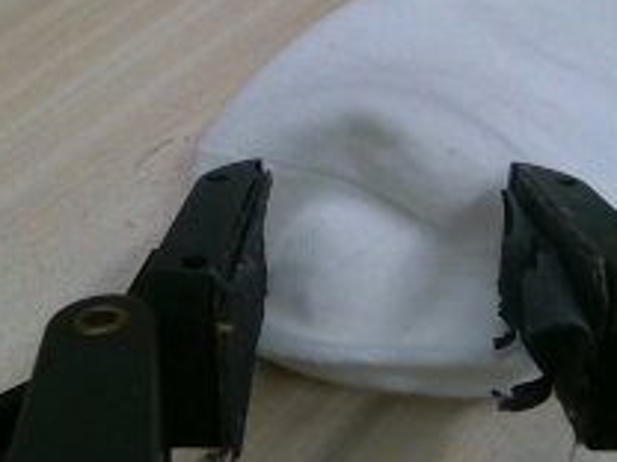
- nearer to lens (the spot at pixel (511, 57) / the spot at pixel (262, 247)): The spot at pixel (262, 247)
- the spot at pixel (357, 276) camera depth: 10 centimetres
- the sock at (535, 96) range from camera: 12 centimetres
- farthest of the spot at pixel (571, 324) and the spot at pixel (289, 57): The spot at pixel (289, 57)
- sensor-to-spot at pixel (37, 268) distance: 11 centimetres
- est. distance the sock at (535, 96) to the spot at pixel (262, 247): 7 centimetres
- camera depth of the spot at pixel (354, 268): 10 centimetres
